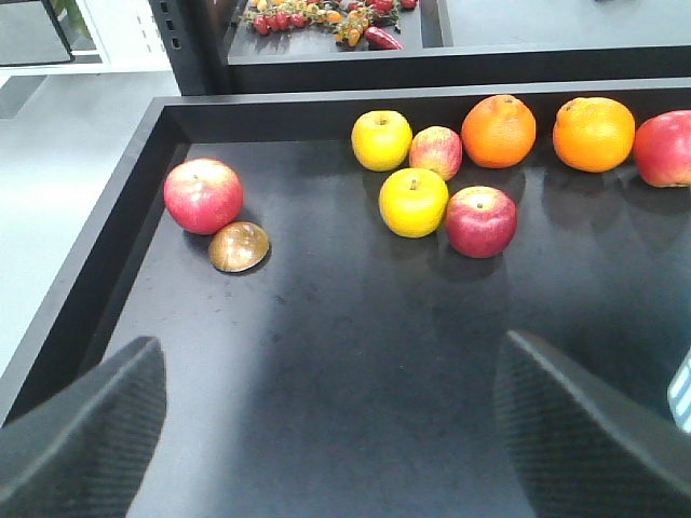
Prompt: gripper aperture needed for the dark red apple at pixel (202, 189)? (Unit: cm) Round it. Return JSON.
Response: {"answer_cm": 9}

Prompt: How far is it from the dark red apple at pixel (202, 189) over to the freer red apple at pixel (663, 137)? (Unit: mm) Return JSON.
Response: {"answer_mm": 537}

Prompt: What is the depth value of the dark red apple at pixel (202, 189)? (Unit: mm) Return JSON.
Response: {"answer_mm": 620}

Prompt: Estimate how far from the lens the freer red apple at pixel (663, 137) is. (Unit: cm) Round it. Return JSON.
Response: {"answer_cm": 62}

